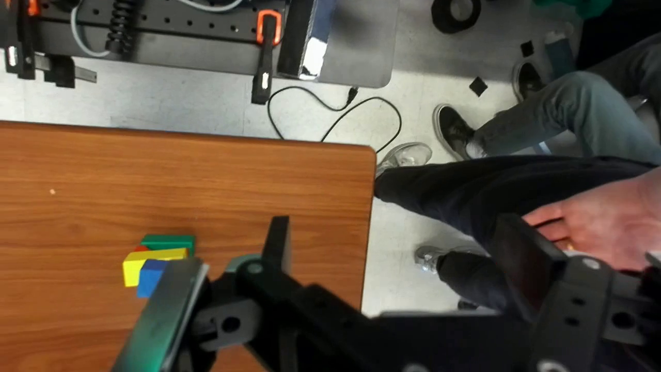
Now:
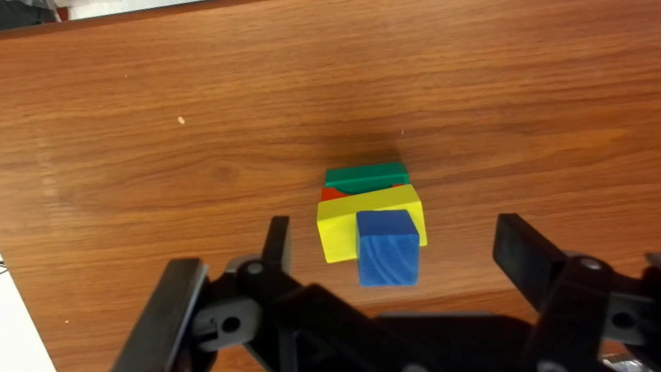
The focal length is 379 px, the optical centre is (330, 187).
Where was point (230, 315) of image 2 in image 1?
on the gripper
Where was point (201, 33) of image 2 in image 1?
[78, 145]
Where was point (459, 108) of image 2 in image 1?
[230, 210]
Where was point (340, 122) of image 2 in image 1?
[159, 207]
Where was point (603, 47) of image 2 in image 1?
[305, 191]
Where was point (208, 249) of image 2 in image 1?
[51, 278]
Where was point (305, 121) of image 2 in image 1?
[137, 204]
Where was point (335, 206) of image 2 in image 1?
[137, 255]
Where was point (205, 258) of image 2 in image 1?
[47, 285]
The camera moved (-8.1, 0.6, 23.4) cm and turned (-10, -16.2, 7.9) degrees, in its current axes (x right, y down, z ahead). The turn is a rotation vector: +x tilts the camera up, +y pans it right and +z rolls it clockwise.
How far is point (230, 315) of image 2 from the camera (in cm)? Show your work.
Same point in image 1: it moves with the camera, so can't triangulate
Depth: about 11.3 cm
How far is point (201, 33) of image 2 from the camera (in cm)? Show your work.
Same point in image 1: (78, 145)
Lens distortion: small
Corrected for the turn = (78, 145) rotated by (10, 16.2, -7.9) degrees = (200, 111)
Parallax in y = 111 - 33 = 78 px
Pixels from centre = 111 - 187 = -76 px
Depth = (focal length * move down - pixels from centre * move ahead) / parallax = (379 * 0.6 - (-76) * 23.4) / 78 = (227.4 - (-1778.4)) / 78 = 2005.8 / 78 = 25.7 cm
